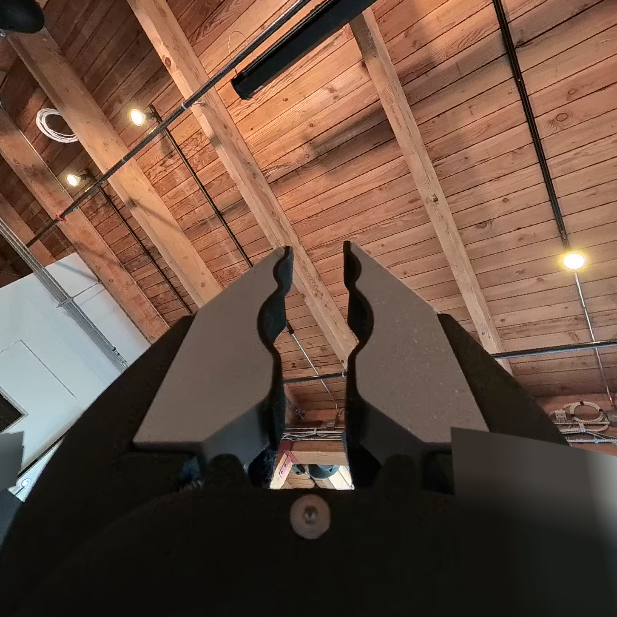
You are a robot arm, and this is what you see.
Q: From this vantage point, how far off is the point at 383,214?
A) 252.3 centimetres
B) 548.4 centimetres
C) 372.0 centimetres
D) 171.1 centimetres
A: A
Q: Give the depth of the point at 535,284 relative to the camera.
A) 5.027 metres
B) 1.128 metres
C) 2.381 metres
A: C
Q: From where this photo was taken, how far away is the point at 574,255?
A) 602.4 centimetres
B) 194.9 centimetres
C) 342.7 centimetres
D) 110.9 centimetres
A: B
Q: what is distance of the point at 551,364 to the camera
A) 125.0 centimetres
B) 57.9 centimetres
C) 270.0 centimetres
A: C
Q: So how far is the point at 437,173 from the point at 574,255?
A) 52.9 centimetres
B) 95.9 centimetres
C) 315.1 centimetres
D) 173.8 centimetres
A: B
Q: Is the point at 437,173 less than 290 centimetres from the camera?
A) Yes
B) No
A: A
